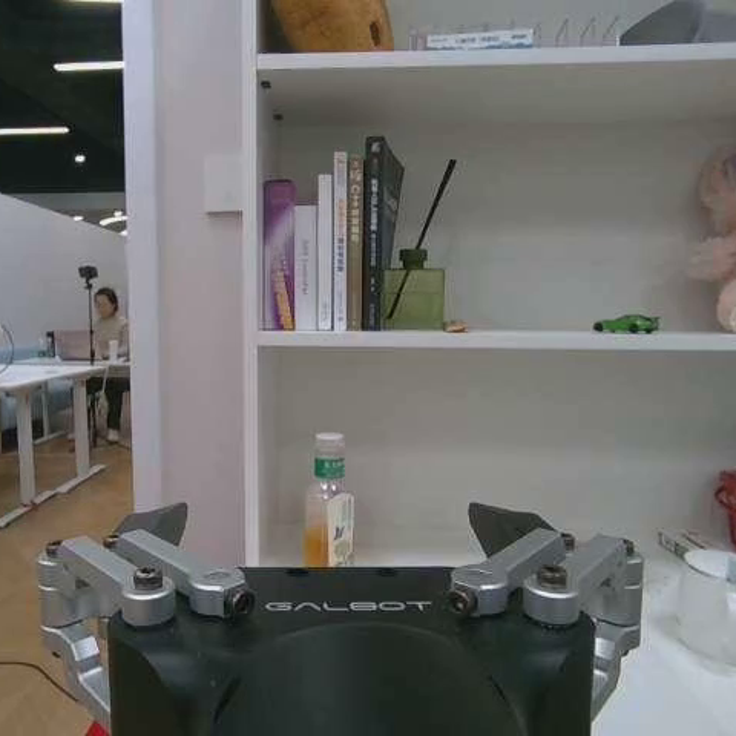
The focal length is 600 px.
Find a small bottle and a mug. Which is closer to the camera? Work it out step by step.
Small bottle: at (328, 535), depth ~ 80.3 cm
Mug: at (727, 604), depth ~ 63.1 cm
Compare the depths: 63.1 < 80.3
Closer to the camera: mug
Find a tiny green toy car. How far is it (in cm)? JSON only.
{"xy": [630, 322], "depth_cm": 78.5}
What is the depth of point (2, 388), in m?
2.905
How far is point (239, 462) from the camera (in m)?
1.047
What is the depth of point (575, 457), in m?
1.002
